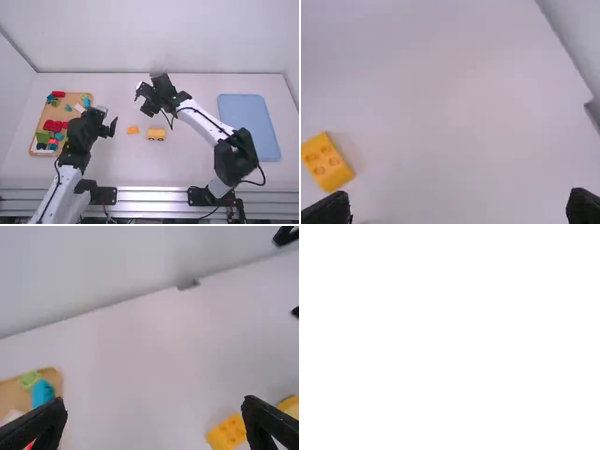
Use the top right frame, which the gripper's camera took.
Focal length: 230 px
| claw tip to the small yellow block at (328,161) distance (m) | 0.20 |
